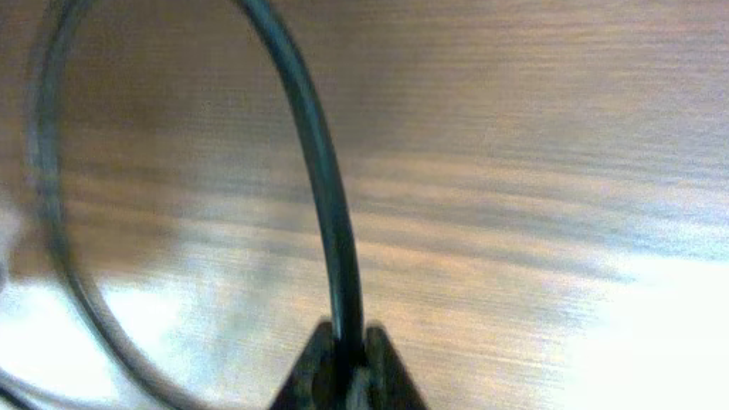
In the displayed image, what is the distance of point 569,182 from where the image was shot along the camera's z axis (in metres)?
0.13

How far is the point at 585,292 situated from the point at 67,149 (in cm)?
19.3

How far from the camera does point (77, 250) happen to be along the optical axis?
190 millimetres

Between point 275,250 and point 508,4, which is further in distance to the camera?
point 275,250

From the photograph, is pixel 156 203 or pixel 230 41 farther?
pixel 156 203

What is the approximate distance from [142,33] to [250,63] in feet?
0.15

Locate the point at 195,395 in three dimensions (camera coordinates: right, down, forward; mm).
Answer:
(-68, 77, 187)

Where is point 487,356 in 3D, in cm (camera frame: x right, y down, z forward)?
(3.8, 4.7, 14.6)

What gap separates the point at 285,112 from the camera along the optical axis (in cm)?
14.8

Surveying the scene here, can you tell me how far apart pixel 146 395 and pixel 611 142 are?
200mm

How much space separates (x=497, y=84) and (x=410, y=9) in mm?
33

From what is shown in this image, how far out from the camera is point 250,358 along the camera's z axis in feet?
0.57

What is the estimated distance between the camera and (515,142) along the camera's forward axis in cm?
12.9

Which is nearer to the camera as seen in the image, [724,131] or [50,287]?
[724,131]

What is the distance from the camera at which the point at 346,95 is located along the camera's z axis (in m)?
0.14

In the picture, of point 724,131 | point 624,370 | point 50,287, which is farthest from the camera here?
point 50,287

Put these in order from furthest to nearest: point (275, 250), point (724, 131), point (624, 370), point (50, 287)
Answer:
1. point (50, 287)
2. point (275, 250)
3. point (624, 370)
4. point (724, 131)

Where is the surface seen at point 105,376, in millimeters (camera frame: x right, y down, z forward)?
(-113, 75, 201)

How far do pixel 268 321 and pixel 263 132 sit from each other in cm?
6.8

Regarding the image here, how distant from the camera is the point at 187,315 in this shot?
0.18 metres

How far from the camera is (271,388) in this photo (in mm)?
174

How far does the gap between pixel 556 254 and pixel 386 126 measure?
6.2cm

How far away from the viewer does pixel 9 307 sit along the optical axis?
21.1cm
